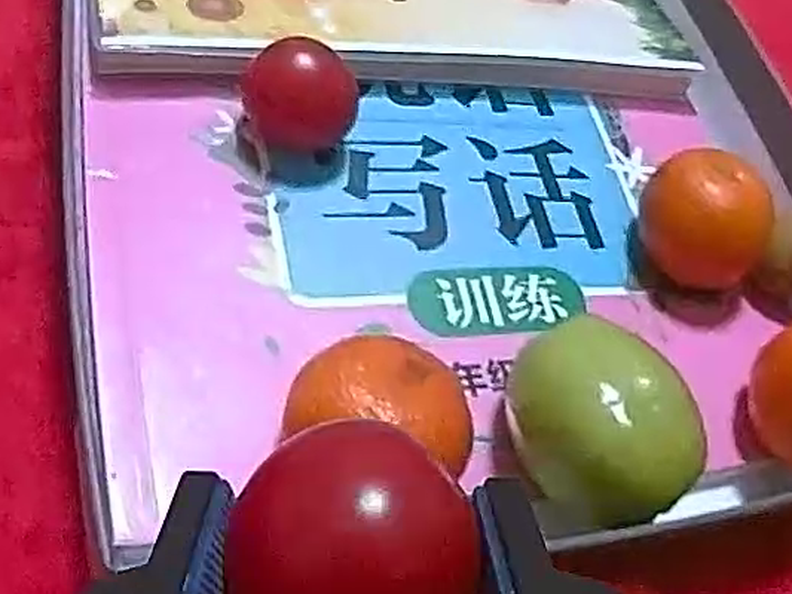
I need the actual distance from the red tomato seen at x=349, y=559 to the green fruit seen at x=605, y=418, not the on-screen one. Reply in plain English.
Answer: Just about 10.1cm.
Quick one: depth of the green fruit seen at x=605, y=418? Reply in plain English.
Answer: I'd say 18.6cm.
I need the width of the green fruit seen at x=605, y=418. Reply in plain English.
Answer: roughly 4.0cm
